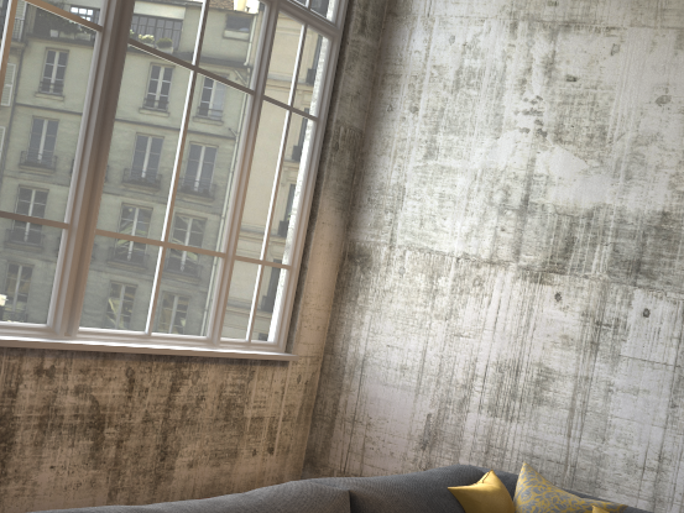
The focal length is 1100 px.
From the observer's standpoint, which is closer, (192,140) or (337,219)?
(192,140)

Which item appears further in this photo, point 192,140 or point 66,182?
point 192,140

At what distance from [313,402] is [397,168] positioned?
1.81m

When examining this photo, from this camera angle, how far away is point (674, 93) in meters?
6.94

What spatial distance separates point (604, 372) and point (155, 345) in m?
2.83

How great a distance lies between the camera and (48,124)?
5.65 metres

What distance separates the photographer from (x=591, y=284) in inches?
278

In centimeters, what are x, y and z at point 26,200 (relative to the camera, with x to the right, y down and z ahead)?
(-157, -27, 560)

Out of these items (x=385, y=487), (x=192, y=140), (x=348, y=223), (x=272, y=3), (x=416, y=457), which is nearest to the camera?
(x=385, y=487)

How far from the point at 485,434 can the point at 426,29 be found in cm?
290

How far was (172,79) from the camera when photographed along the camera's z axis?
638cm

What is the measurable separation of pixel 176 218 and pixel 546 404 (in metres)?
2.68

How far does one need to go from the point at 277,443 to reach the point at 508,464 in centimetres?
165

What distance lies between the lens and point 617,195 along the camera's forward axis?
7.05 m

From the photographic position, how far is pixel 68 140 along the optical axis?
5.78 meters

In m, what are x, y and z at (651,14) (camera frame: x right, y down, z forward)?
(1.99, -1.55, 7.08)

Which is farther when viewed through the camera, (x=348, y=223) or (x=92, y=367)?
(x=348, y=223)

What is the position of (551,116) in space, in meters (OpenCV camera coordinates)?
(1.40, -0.93, 7.35)

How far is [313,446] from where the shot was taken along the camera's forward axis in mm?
8009

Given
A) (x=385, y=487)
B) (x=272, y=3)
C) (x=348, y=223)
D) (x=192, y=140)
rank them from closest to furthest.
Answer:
1. (x=385, y=487)
2. (x=192, y=140)
3. (x=272, y=3)
4. (x=348, y=223)

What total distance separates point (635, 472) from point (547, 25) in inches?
119

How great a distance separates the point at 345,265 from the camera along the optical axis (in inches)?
316

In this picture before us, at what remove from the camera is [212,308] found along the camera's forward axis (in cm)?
698
